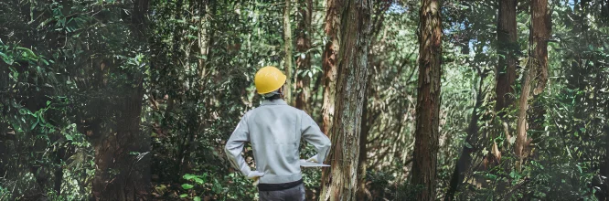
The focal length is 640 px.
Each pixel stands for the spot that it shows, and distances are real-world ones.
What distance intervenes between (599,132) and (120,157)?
5350 millimetres

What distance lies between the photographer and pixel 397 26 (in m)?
8.55

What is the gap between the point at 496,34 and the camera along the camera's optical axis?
7.62 metres

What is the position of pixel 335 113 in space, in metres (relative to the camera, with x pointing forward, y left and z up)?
(5.05, -0.24, -0.11)

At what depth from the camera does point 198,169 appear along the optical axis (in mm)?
7492

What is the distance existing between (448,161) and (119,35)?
4198 mm

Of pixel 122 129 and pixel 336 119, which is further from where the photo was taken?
pixel 122 129

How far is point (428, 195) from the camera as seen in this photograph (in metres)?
7.13

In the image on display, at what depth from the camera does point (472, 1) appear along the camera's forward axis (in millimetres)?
7867

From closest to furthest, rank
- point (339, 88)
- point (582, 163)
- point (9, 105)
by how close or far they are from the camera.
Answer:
point (339, 88) → point (9, 105) → point (582, 163)

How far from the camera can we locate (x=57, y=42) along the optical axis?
6.18m

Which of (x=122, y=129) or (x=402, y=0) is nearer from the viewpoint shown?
(x=122, y=129)

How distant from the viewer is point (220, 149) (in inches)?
304

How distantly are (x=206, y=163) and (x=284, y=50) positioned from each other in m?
1.64

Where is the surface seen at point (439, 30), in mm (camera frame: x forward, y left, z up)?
(7027, -1488, 772)

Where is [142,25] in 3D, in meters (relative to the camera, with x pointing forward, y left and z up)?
(7.06, 1.80, 0.84)

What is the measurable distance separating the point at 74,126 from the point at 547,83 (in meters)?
5.18

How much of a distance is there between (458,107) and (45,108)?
474cm

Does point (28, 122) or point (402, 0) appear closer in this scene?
point (28, 122)

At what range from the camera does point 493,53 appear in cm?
758

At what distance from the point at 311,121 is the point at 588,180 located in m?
4.62

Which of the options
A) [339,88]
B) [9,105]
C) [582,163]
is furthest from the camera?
[582,163]

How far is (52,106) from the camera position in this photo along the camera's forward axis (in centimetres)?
619
